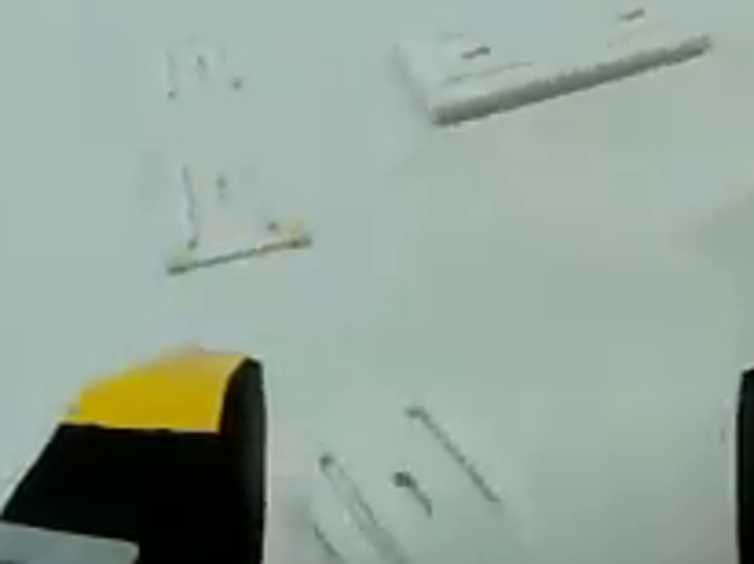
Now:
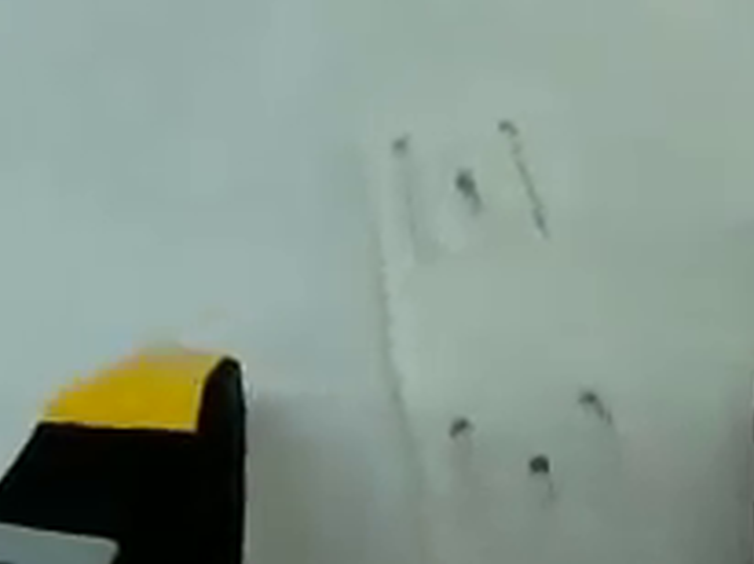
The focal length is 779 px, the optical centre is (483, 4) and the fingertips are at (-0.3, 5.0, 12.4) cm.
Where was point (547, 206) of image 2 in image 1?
[485, 472]
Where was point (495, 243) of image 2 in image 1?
[452, 520]
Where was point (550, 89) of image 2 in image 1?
[436, 361]
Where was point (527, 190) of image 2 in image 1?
[461, 465]
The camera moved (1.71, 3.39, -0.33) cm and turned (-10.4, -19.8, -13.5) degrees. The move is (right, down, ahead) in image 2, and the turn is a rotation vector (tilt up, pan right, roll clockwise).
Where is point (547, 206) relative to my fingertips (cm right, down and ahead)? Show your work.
In image 1: (485, 472)
Lens distortion: too large to triangulate
Depth ≈ 15.6 cm
Right of the camera ≈ 1.3 cm
Down from the camera ≈ 4.2 cm
Offset = (right, down, depth) - fingertips = (1.3, 4.2, 15.6) - (-0.3, 5.0, 12.4) = (1.6, -0.8, 3.2) cm
Would closing now pinch that exact spot? no
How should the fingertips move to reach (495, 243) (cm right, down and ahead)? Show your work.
In image 1: (452, 520)
Lens distortion: too large to triangulate
Depth ≈ 15.0 cm
Right of the camera ≈ 0.2 cm
Down from the camera ≈ 4.8 cm
Offset = (right, down, depth) - fingertips = (0.2, 4.8, 15.0) - (-0.3, 5.0, 12.4) = (0.5, -0.2, 2.6) cm
Would closing now pinch that exact spot? no
